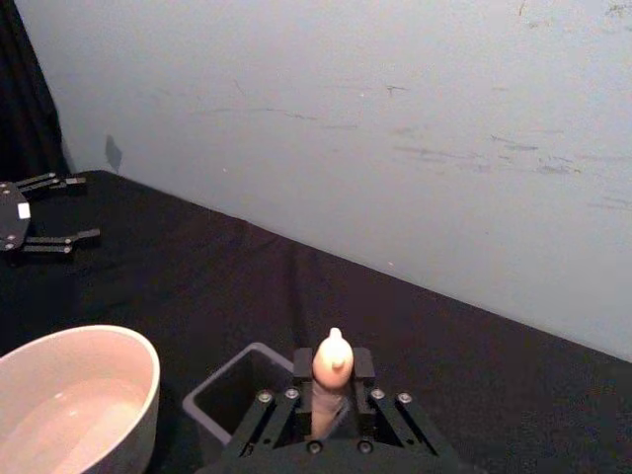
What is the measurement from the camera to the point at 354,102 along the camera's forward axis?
0.42 metres

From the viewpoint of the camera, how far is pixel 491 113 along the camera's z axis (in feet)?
1.14

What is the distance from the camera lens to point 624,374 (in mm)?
342

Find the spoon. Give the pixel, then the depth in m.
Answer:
(333,368), 0.145 m

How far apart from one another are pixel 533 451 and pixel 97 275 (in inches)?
19.75

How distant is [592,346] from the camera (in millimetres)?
378

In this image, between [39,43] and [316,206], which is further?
[39,43]

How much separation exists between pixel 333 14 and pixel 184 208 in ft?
1.30

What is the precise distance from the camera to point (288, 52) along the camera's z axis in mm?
446

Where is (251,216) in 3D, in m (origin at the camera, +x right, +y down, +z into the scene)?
(-0.098, -0.032, 0.611)

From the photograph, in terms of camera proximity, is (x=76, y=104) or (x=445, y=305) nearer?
(x=445, y=305)

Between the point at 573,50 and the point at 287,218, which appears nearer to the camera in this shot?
the point at 573,50

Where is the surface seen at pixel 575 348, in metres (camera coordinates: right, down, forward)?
(0.252, 0.107, 0.371)

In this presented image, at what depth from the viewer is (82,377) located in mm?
312

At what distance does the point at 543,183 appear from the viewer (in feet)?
1.13

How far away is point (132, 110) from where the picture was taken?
2.239 ft

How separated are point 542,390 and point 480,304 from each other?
0.12 meters

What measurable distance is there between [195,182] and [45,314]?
31.0cm
